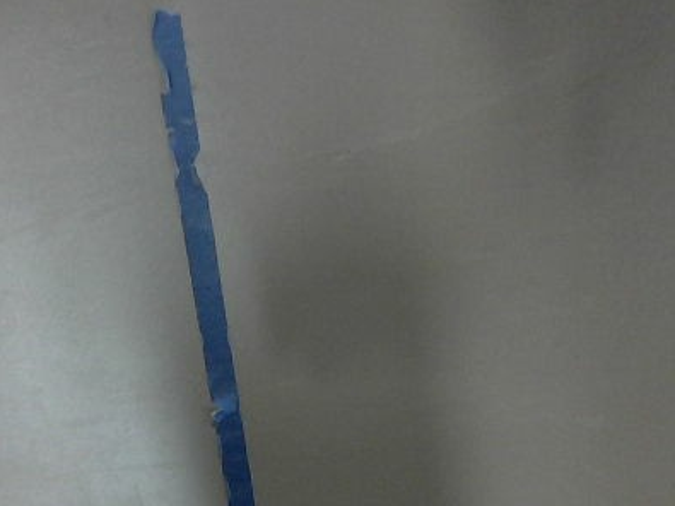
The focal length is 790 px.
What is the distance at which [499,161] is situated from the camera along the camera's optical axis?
0.901 ft

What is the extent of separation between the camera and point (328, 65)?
0.869 feet

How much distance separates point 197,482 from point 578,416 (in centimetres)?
14.3

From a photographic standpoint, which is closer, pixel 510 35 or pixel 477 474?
pixel 510 35

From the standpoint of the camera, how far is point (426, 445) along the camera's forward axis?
29.1cm

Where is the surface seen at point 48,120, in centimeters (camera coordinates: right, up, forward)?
(-9.5, 4.4, 26.1)

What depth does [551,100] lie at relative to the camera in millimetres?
272

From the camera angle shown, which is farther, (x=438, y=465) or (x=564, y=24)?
(x=438, y=465)

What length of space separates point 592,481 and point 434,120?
0.485 feet

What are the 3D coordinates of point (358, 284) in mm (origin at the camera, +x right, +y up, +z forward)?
(7, -11, 279)

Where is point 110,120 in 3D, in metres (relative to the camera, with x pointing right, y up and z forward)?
(-0.075, 0.044, 0.263)

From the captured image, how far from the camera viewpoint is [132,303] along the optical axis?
27.4cm

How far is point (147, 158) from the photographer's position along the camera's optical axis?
266 mm

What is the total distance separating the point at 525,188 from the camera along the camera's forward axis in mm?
277

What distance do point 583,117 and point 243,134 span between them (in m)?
0.114

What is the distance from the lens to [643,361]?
291 millimetres

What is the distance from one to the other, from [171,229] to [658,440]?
0.640 feet

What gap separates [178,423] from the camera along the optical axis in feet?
0.929

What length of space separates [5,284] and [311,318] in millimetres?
107

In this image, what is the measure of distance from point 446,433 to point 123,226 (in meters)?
0.138
